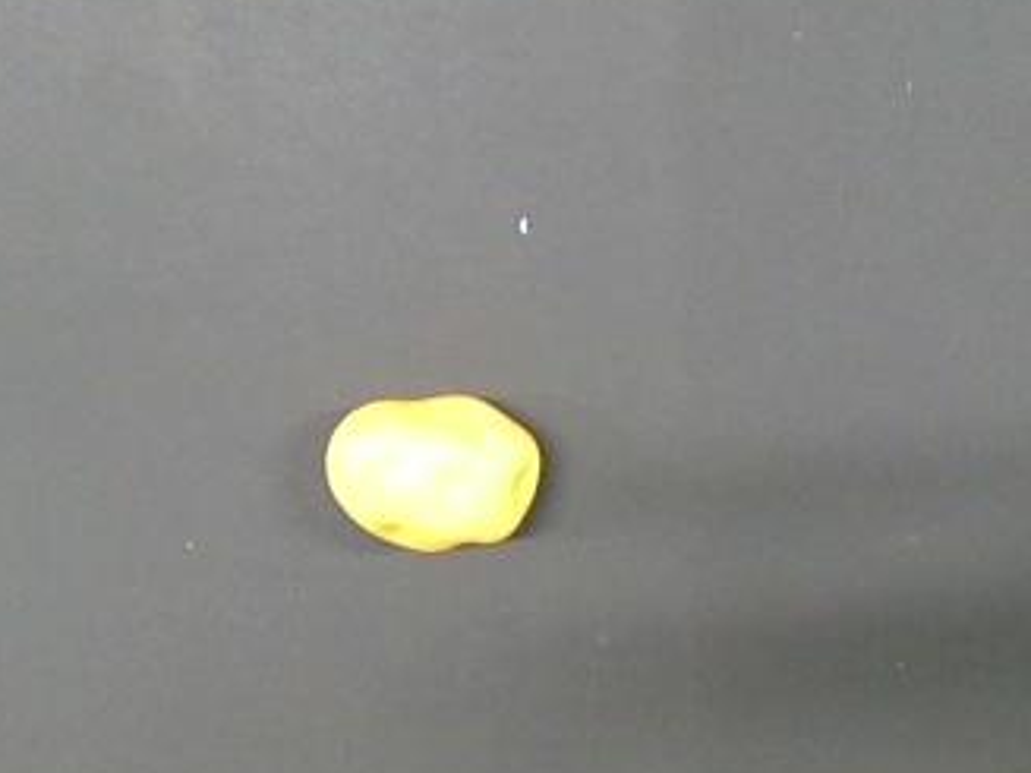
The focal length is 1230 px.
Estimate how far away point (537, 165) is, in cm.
54.1
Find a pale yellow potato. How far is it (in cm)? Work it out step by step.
Pixel: (433, 477)
Edges: (329, 473), (537, 473)
Apparent size = 537 - 329 = 208 px
Actual size ≈ 9.0 cm
Distance from the camera = focal length · actual size / apparent size = 1230 · 9.0 / 208 = 53.2 cm
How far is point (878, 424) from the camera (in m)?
0.572
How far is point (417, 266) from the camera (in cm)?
55.3
